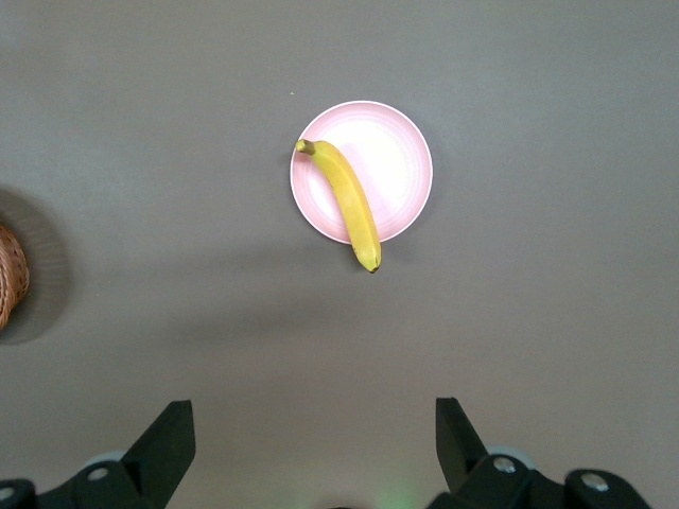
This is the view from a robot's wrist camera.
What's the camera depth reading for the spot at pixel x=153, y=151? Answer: 59.0cm.
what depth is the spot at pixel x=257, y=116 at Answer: 58.0cm.
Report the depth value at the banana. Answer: 54.9cm.
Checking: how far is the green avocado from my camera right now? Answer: No green avocado in view.
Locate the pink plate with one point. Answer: x=398, y=159
